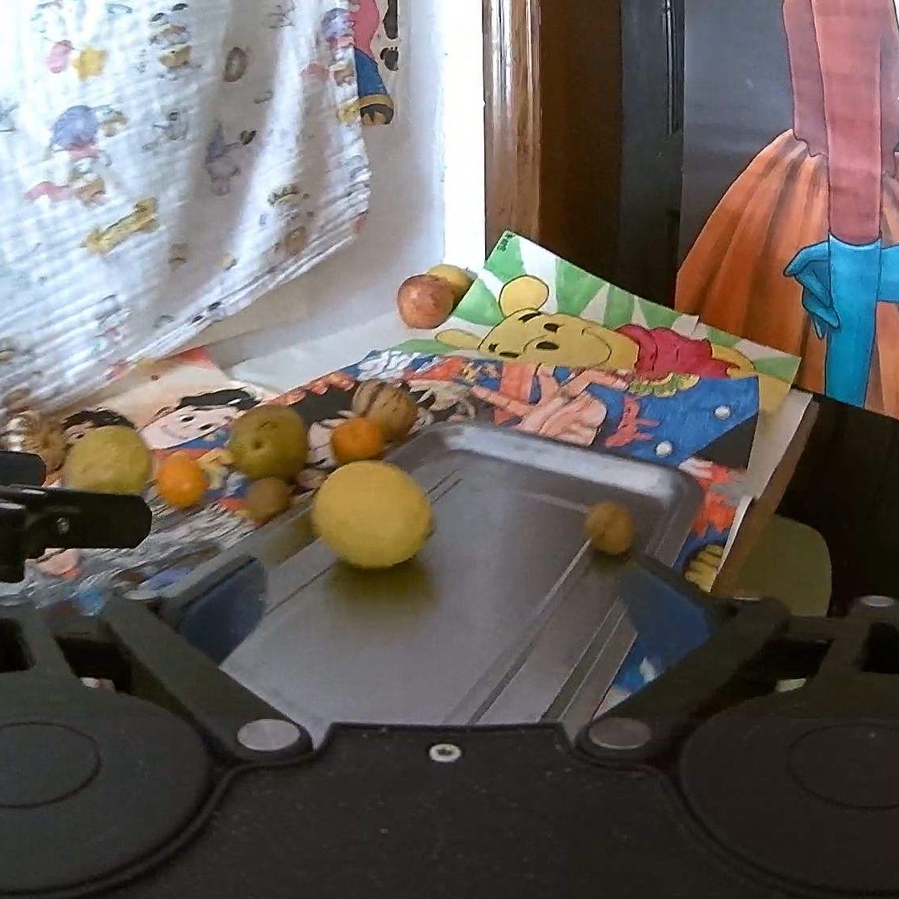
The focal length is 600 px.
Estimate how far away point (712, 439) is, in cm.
37.3
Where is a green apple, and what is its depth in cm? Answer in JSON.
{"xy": [269, 441], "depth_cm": 35.6}
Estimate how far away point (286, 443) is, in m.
0.364
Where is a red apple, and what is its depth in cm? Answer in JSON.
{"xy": [425, 299], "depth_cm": 65.5}
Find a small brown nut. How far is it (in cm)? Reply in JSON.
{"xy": [609, 527], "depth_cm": 30.4}
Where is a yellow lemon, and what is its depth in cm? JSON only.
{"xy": [371, 515], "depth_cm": 29.2}
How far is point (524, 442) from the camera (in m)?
0.412
